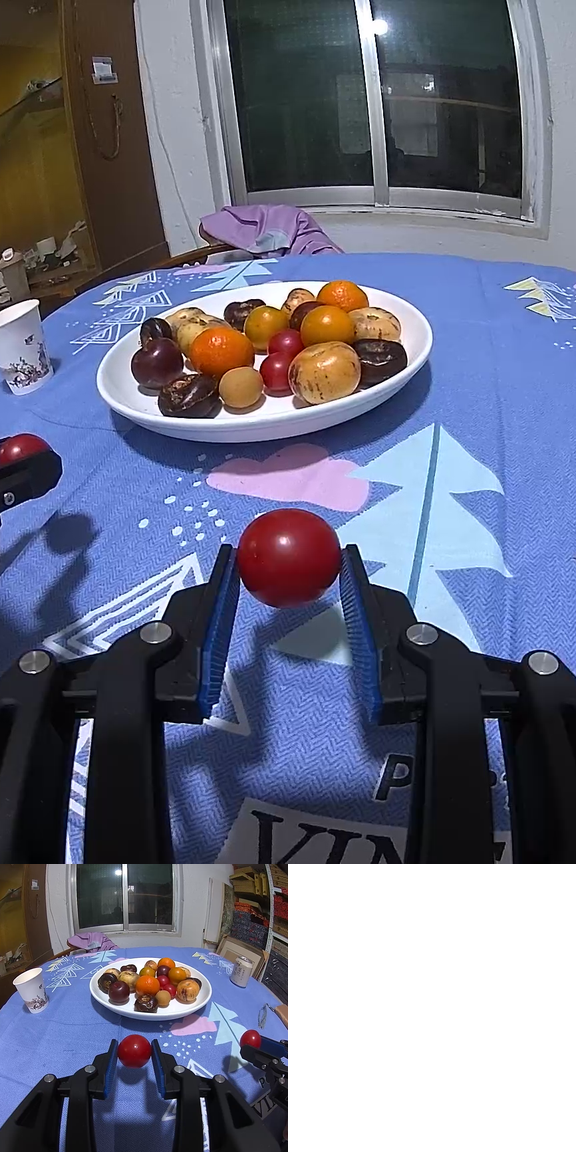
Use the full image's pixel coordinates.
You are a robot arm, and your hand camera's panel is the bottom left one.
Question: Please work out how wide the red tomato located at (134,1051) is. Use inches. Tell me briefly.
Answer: Maybe 1.2 inches.

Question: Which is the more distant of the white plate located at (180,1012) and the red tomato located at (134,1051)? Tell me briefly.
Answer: The white plate is more distant.

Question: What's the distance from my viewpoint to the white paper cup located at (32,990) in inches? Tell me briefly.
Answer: Depth: 8.4 inches.

